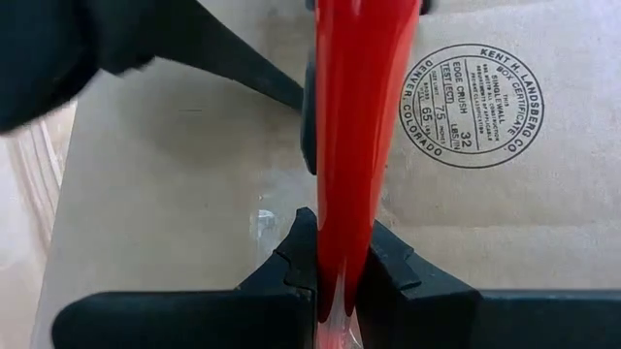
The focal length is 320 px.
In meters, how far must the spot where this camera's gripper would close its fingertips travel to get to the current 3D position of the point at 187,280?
0.083

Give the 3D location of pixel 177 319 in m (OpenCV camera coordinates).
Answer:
(-0.015, 0.016, 0.036)

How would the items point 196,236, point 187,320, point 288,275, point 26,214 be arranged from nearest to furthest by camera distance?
point 187,320 < point 288,275 < point 196,236 < point 26,214

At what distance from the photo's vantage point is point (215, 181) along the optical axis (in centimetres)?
15.8

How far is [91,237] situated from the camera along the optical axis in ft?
0.522

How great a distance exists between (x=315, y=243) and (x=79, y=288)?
140mm

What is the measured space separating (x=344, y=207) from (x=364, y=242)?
0.039 feet

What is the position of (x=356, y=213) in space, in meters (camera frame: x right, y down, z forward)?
(0.010, 0.008, 0.065)

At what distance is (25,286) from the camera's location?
10.52 inches

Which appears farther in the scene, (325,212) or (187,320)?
(325,212)

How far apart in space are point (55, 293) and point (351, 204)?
0.553 ft

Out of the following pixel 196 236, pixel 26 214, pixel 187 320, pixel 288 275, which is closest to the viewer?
pixel 187 320

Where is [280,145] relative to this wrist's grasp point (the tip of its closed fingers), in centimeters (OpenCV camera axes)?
(-2.4, -3.3, 4.7)

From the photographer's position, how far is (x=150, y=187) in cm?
16.3

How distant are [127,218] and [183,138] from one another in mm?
50

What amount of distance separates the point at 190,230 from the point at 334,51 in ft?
0.427

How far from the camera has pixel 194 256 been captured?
0.493ft

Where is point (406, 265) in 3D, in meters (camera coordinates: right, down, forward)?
(0.021, 0.019, 0.067)

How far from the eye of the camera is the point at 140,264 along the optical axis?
152mm

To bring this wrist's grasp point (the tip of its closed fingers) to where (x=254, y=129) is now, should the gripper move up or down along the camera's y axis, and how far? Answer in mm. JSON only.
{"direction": "up", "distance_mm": 42}

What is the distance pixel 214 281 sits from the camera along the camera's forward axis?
14.5 cm

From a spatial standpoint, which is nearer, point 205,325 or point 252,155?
point 205,325

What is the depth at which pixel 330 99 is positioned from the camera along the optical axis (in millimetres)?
53

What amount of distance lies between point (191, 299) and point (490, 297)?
0.034 m

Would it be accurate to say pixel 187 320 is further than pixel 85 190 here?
No

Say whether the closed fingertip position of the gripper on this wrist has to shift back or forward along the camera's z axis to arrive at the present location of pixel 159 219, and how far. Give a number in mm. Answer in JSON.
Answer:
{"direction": "forward", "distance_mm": 49}

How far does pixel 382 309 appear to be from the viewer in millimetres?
65
